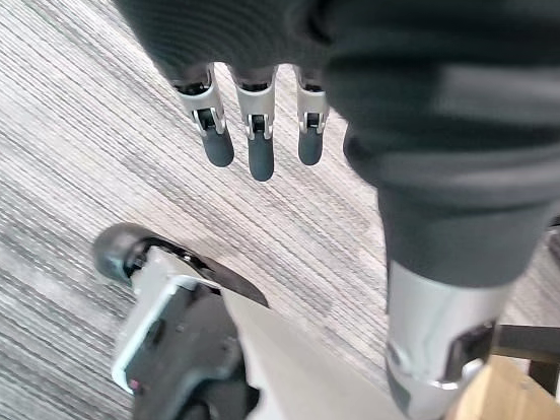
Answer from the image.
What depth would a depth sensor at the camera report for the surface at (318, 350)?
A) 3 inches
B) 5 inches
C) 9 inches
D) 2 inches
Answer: B
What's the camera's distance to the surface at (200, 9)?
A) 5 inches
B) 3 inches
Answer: B
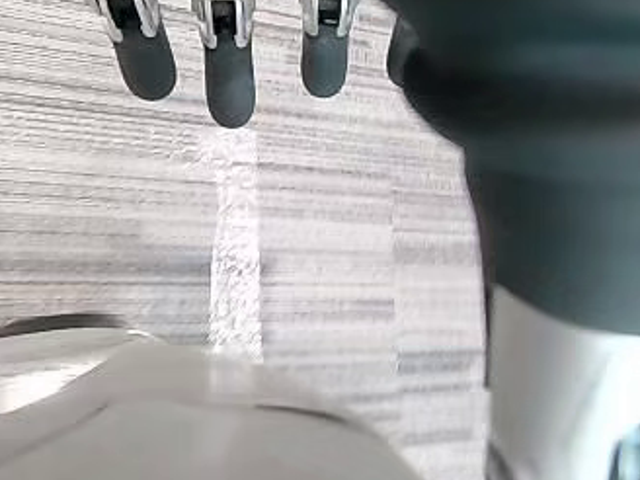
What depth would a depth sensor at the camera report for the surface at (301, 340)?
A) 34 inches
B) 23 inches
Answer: B
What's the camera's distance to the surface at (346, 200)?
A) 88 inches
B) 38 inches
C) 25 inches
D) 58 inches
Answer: C
